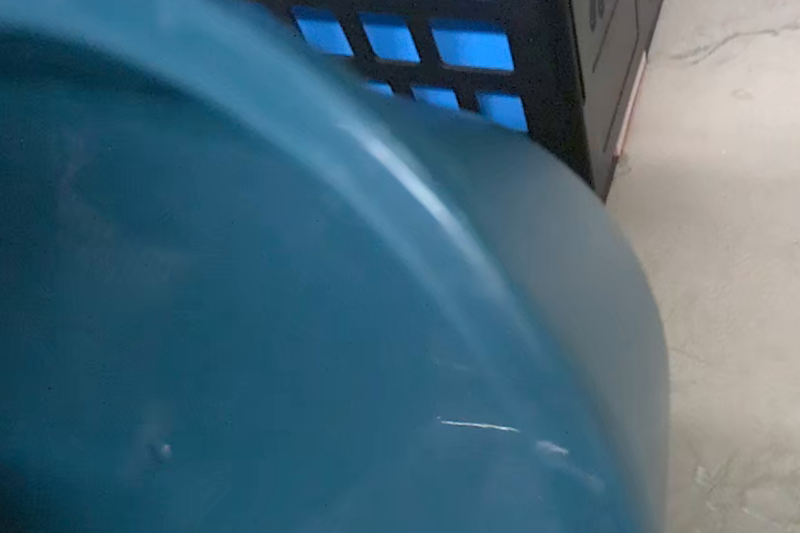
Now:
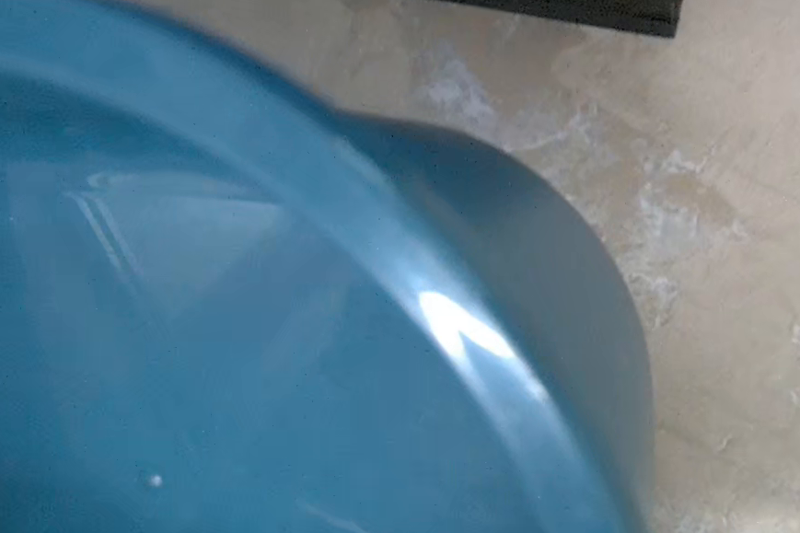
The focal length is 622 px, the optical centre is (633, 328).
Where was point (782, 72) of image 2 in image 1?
[683, 262]
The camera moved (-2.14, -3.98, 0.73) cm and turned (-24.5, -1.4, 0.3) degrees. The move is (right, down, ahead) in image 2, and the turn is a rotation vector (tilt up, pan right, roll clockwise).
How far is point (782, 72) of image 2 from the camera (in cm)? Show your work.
In image 1: (683, 262)
Lens distortion: small, but non-square pixels can throw off triangulation
Depth ≈ 18.0 cm
